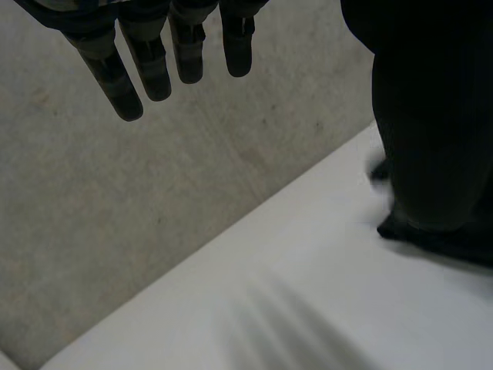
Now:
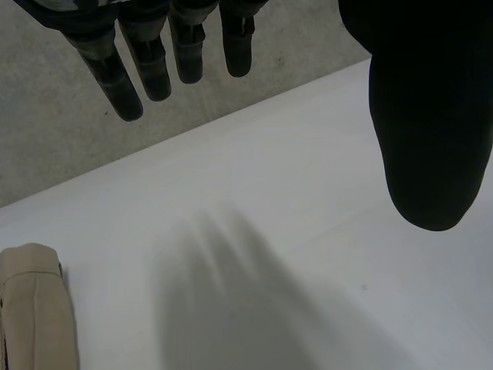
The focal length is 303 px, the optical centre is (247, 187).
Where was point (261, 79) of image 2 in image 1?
[303, 148]
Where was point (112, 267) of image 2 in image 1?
out of view
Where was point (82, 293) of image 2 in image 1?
out of view
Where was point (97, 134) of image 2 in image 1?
[153, 243]
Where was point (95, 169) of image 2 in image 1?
[157, 281]
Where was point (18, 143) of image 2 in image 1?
[80, 271]
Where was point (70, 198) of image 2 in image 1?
[141, 326]
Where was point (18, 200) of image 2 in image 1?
[85, 329]
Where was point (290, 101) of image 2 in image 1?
[343, 165]
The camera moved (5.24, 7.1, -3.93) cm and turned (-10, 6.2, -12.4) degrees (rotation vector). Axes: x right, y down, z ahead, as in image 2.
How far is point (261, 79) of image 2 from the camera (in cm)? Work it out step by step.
In image 1: (303, 148)
Lens distortion: small
Corrected for the turn = (303, 148) rotated by (10, -6.2, 12.4) degrees = (284, 104)
Parallax in y = 104 - 79 = 25 px
Pixels from centre = 104 - 187 = -83 px
Depth = (focal length · move down - pixels from centre · move ahead) / parallax = (303 · 7.1 - (-83) · (-3.93)) / 25 = (2151.3 - 326.19) / 25 = 1825.11 / 25 = 73.0 cm
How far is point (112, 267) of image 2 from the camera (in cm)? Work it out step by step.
In image 1: out of view, so can't triangulate
Estimated depth ≈ 28.8 cm
